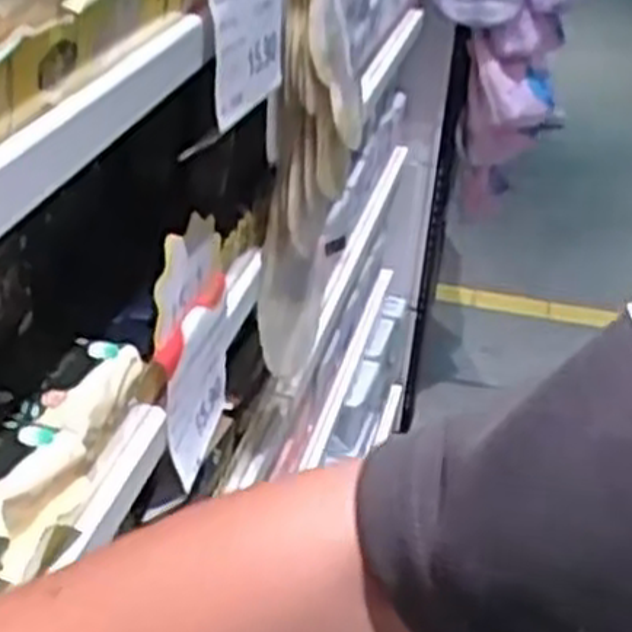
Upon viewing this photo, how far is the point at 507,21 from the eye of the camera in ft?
6.399

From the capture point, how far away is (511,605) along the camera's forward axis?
277mm

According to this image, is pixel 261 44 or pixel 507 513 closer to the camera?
pixel 507 513

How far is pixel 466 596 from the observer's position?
0.281 metres

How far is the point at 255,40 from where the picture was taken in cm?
74.1

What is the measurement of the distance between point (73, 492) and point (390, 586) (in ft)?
1.057

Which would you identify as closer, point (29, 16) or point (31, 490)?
point (29, 16)

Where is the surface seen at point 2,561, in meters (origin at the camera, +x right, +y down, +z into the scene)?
(-0.157, 0.123, 0.517)

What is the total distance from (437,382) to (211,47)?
2.228m

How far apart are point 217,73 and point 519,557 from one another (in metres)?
0.474

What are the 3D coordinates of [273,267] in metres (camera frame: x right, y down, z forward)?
(-0.040, -0.045, 0.978)

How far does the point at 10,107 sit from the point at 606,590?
32.2cm

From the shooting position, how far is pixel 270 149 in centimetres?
89.7

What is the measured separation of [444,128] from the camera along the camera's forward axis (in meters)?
2.175

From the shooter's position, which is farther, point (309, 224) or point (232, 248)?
point (309, 224)

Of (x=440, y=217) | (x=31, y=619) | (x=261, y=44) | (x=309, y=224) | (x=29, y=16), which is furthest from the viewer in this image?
(x=440, y=217)

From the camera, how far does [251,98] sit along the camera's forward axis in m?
0.734

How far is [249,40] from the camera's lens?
0.727 m

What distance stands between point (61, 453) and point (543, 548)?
34.9 centimetres

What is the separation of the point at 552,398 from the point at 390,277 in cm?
206.8

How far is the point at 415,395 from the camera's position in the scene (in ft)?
8.928

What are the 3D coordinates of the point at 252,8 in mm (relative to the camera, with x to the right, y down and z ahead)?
(-43, -208, 730)

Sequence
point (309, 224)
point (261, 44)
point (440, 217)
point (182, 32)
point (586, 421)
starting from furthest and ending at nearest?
point (440, 217)
point (309, 224)
point (261, 44)
point (182, 32)
point (586, 421)
